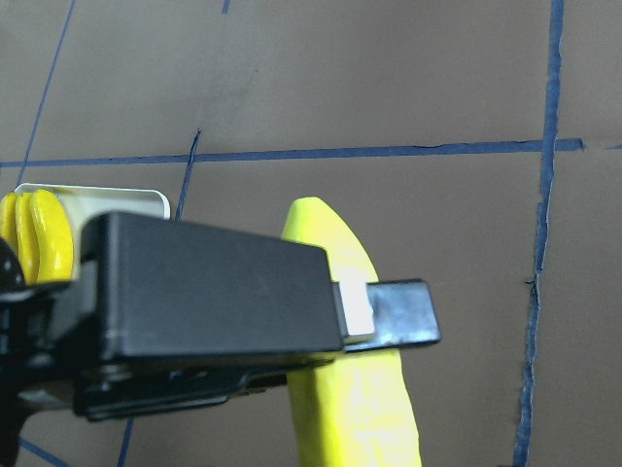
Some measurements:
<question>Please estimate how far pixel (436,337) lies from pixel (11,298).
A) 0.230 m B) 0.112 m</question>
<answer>B</answer>
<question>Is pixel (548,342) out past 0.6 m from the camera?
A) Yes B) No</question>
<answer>B</answer>
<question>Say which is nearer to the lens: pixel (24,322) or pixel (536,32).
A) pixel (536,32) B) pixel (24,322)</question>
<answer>B</answer>
